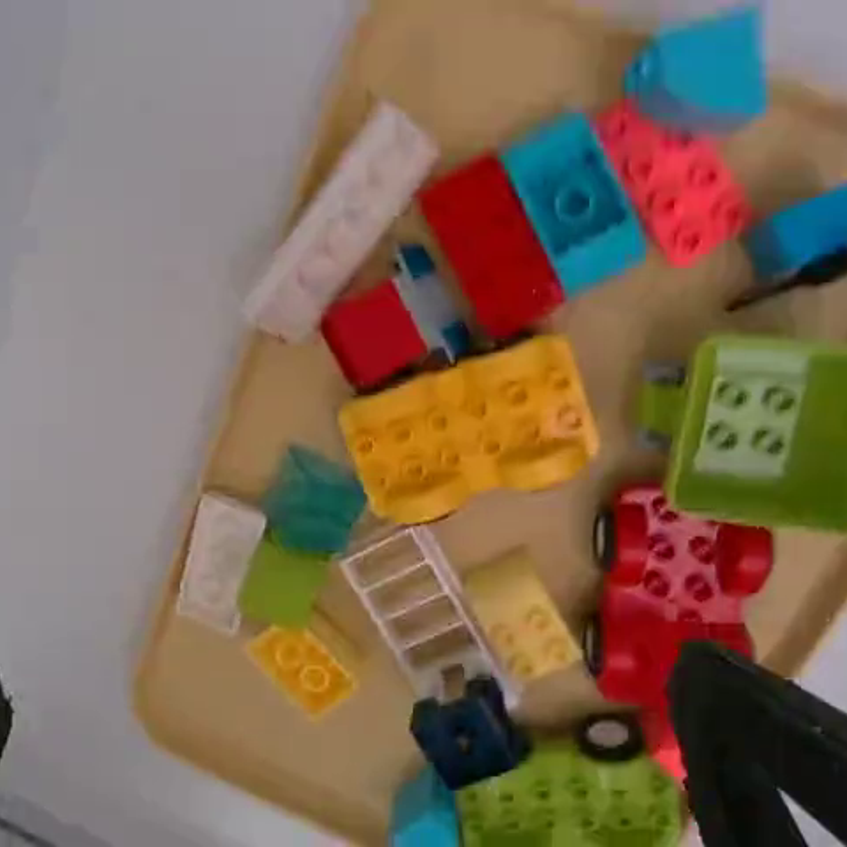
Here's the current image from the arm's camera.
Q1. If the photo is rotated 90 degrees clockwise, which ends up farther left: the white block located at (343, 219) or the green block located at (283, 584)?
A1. The green block

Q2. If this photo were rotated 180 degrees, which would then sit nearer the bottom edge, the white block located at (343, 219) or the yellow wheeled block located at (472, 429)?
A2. The white block

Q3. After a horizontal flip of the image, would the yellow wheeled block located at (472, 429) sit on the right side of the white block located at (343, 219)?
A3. No

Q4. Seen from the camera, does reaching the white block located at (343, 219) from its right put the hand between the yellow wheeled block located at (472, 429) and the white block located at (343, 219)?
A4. Yes

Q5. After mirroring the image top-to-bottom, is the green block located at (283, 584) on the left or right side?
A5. Left

